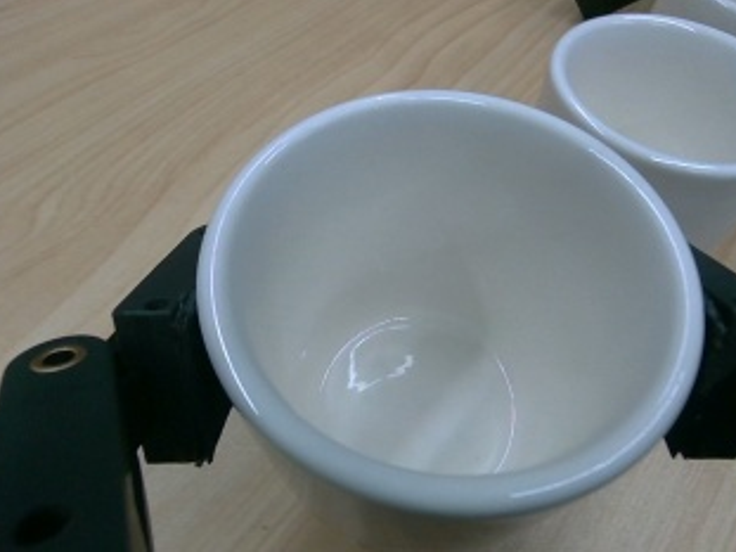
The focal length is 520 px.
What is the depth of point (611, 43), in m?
0.144
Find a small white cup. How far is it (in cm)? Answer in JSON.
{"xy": [450, 297], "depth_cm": 11.6}
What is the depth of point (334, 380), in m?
0.114
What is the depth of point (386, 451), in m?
0.106
